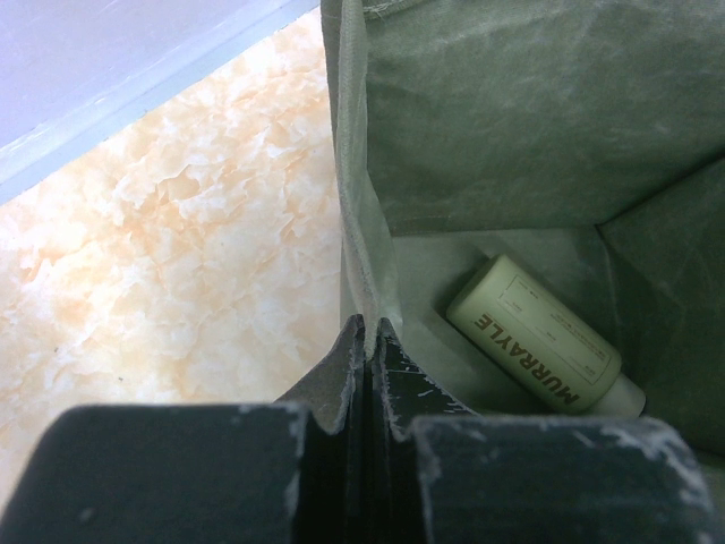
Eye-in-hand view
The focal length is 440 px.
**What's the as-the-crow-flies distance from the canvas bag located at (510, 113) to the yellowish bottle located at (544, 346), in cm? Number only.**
16.8

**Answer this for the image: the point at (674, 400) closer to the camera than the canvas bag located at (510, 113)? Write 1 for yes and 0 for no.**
0

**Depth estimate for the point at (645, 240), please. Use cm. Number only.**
33.7

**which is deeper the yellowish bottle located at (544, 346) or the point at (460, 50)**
yellowish bottle located at (544, 346)

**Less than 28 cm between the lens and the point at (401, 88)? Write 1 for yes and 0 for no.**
1

